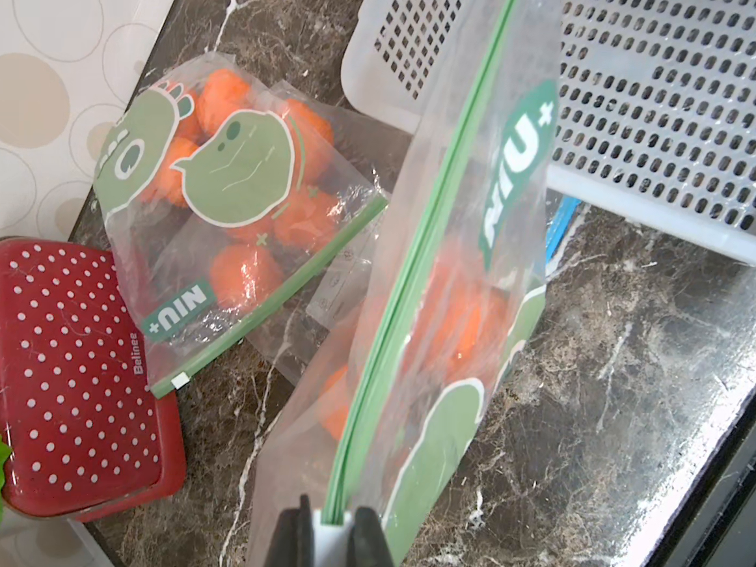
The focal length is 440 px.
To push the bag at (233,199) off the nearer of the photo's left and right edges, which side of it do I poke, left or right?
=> right
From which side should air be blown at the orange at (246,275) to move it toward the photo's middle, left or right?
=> left
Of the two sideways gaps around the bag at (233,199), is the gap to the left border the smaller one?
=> yes
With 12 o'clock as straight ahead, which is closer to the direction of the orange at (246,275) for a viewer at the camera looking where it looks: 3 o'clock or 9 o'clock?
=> 9 o'clock
